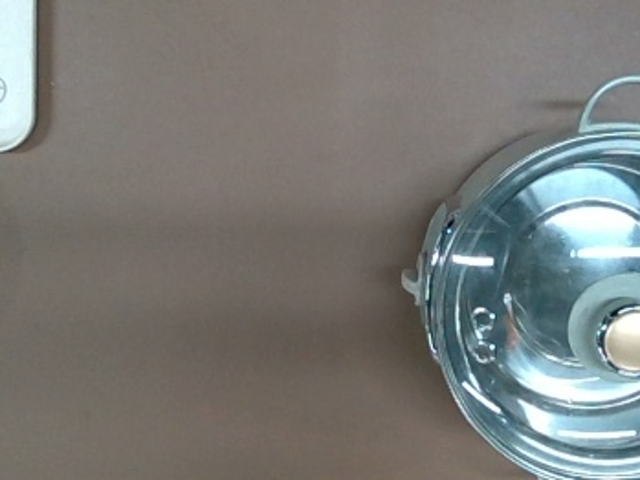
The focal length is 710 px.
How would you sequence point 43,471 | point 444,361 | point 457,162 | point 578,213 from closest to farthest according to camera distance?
1. point 444,361
2. point 578,213
3. point 457,162
4. point 43,471

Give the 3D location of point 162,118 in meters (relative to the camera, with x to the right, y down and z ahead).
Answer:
(-0.128, -0.101, 0.614)

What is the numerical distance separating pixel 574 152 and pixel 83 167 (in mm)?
409

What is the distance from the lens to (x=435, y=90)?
1.865 ft

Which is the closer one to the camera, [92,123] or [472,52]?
[472,52]

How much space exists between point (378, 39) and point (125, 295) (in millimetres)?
308

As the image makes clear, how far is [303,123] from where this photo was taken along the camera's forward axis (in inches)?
23.33

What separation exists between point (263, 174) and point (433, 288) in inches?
7.78

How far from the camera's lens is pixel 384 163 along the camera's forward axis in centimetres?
58.5

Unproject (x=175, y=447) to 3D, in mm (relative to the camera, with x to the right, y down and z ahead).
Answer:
(-126, 185, 656)

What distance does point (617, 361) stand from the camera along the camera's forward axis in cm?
39.6

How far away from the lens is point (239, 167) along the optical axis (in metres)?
0.608

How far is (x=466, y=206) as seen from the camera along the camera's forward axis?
45.9 centimetres

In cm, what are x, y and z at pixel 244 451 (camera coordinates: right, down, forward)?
(-6.4, 18.7, 64.5)

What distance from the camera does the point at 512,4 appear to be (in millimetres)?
547

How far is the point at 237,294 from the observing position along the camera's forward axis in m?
0.625

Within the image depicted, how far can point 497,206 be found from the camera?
1.495ft

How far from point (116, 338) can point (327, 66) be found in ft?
0.978

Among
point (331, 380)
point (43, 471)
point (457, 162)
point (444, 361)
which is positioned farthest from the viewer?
point (43, 471)

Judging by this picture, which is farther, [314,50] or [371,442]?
[371,442]

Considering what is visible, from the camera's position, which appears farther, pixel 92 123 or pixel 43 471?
pixel 43 471

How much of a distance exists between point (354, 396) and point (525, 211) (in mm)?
222

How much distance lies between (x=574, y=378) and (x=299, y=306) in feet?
0.773
